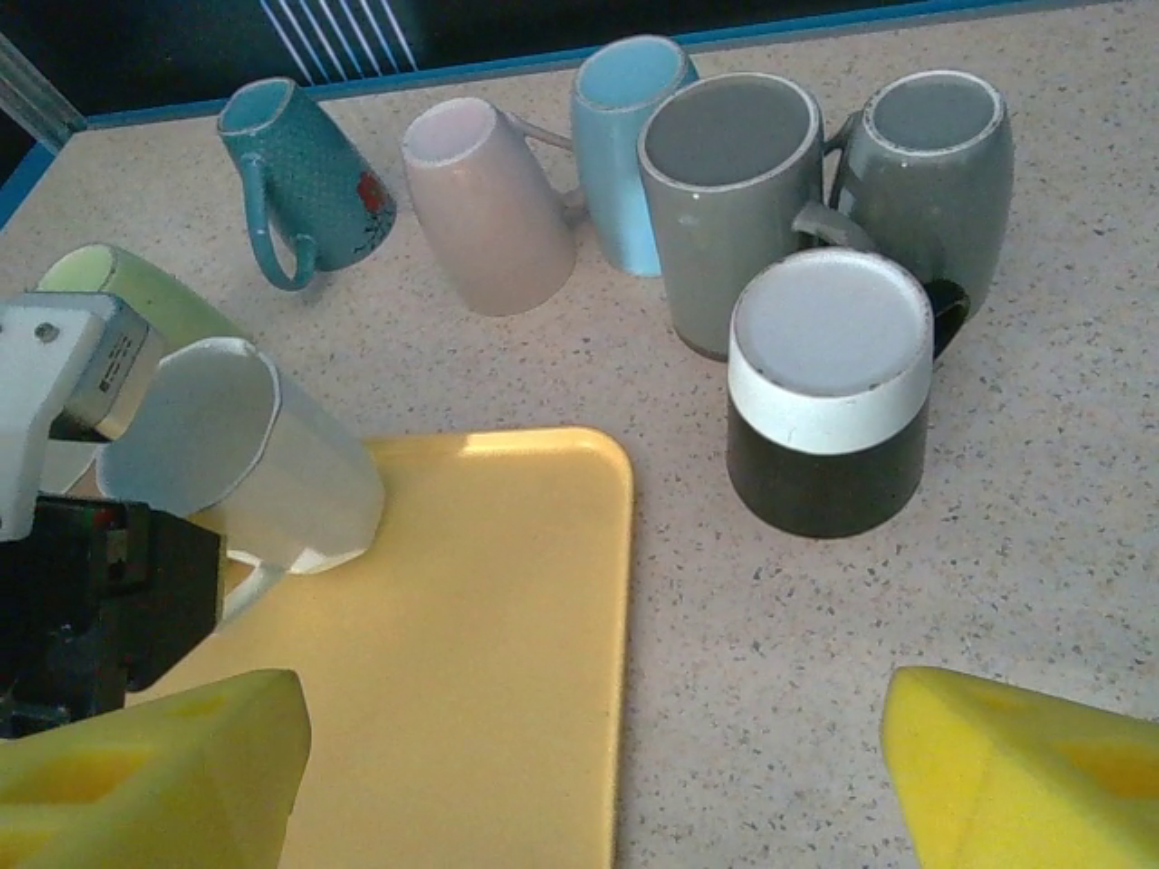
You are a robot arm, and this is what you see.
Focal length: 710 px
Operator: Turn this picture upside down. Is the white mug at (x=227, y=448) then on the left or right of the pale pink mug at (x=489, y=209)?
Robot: right
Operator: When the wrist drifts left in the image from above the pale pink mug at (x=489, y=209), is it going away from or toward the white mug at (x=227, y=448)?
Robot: toward
